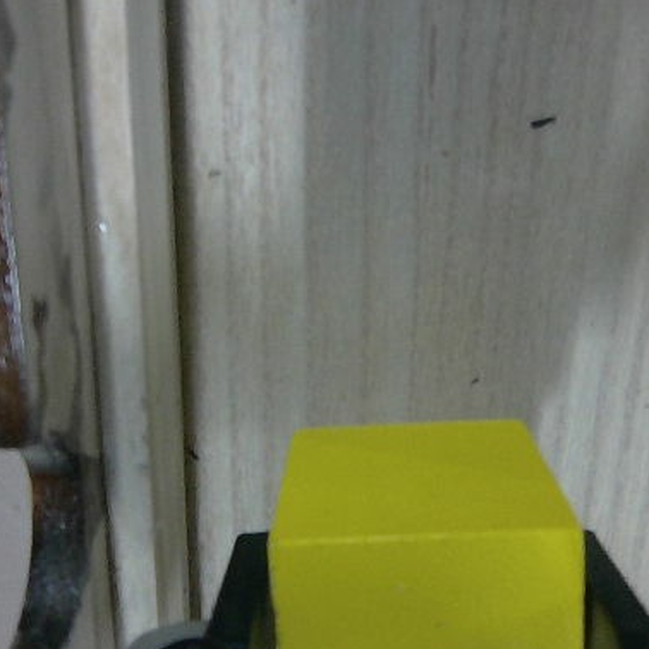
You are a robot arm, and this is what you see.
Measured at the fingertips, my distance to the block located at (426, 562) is 1.5 in.
